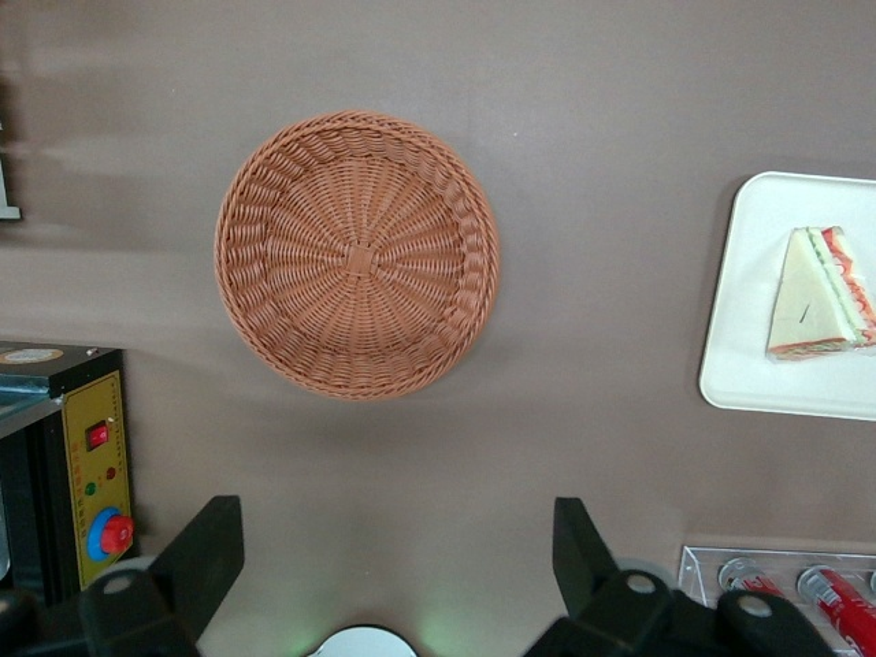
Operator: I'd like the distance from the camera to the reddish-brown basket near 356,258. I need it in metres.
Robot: 0.587 metres
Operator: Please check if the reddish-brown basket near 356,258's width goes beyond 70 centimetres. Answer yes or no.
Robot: no
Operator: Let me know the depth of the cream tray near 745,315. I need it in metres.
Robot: 0.597 metres
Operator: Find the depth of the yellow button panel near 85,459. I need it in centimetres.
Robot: 56.6 centimetres
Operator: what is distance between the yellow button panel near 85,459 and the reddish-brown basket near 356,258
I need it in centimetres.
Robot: 36.2 centimetres
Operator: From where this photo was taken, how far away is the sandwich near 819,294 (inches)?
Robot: 20.8 inches
